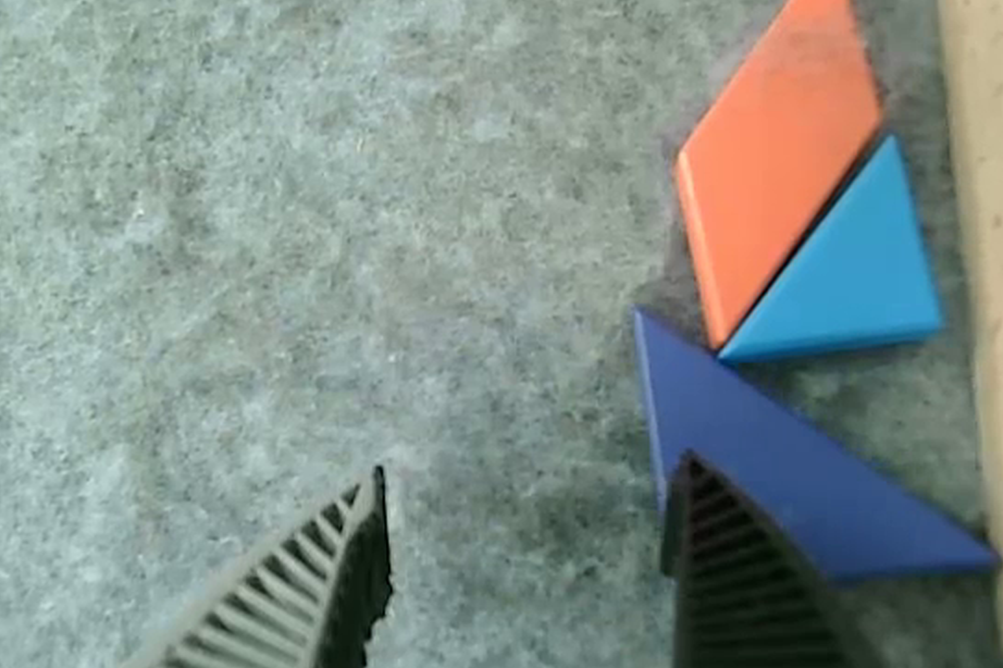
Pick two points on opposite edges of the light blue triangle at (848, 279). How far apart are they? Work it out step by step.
Physical size ≈ 2.3 cm
Endpoints: (804, 245), (922, 337)
Apparent size = √((922 - 804)² + (337 - 245)²) = 150 px
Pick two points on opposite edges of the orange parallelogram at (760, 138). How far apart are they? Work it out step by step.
Physical size ≈ 2.5 cm
Endpoints: (715, 106), (833, 189)
Apparent size = √((833 - 715)² + (189 - 106)²) = 144 px
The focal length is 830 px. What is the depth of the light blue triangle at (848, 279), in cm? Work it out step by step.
Distance = focal length · physical size / apparent size = 830 · 2.3 / 150 = 12.7 cm
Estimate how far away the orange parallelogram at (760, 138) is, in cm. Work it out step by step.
Distance = focal length · physical size / apparent size = 830 · 2.5 / 144 = 14.4 cm
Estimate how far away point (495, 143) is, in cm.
16.6
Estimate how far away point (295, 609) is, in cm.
9.7
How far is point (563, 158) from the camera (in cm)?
16.2
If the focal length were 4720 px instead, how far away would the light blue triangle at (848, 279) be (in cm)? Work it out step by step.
Distance = focal length · physical size / apparent size = 4720 · 2.3 / 150 = 72.4 cm
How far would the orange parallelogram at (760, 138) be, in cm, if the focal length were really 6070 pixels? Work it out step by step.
Distance = focal length · physical size / apparent size = 6070 · 2.5 / 144 = 105.4 cm
